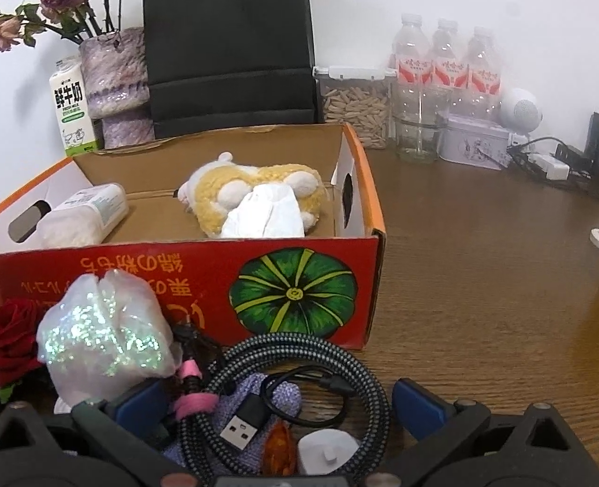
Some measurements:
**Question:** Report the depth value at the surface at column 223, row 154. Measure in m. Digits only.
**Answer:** 0.328

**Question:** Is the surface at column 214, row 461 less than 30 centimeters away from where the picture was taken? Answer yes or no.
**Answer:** Yes

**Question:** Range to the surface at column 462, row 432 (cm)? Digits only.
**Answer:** 6.7

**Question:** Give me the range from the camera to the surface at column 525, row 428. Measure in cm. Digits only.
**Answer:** 6.3

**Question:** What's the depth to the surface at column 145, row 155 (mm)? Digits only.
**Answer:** 359

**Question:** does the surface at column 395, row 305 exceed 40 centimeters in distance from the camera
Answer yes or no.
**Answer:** No

